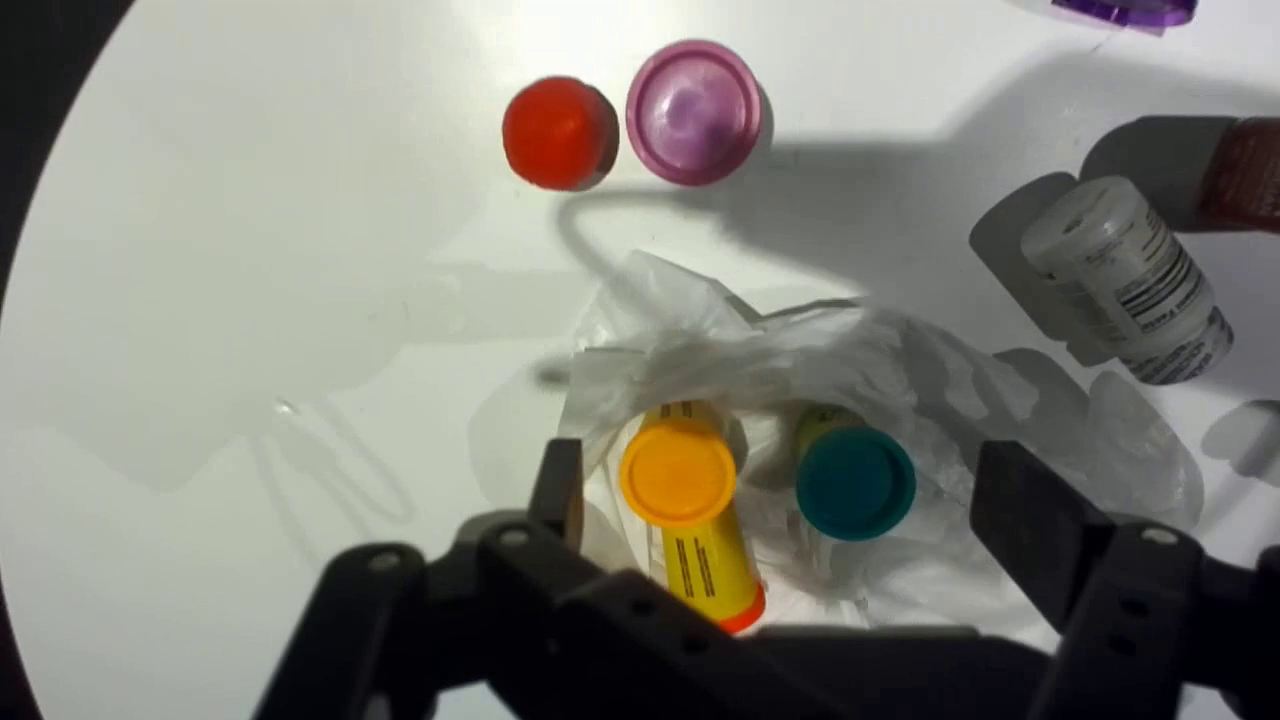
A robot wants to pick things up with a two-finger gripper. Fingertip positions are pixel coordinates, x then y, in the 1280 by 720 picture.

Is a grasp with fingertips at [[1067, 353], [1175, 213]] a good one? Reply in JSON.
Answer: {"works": true}

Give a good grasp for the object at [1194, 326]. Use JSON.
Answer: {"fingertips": [[1050, 334], [1187, 228]]}

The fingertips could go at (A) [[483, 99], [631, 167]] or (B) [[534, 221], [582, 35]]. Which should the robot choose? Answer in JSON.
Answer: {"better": "B", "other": "blocked"}

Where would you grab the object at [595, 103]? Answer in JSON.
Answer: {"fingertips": [[553, 53], [568, 212]]}

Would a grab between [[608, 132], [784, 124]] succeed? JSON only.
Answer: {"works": true}

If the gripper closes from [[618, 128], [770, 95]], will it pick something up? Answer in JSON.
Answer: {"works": true}

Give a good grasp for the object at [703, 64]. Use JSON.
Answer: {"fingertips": [[619, 164], [773, 66]]}

